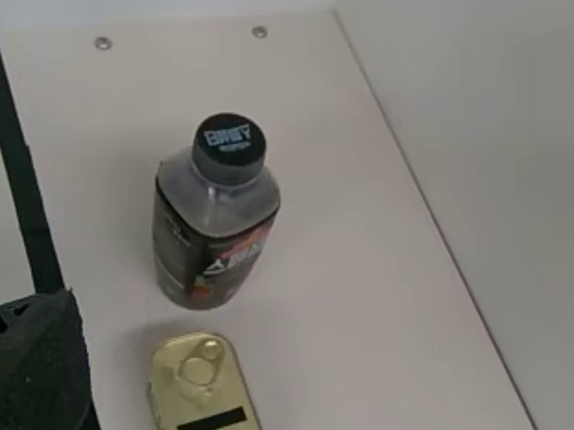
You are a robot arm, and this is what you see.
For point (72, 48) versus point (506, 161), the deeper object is point (72, 48).
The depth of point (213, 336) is 48.0 cm.
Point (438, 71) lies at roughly 59.4 cm from the camera.
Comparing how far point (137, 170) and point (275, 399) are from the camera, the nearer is point (275, 399).
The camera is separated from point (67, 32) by 64.8 cm.
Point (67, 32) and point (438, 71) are 31.3 cm apart.
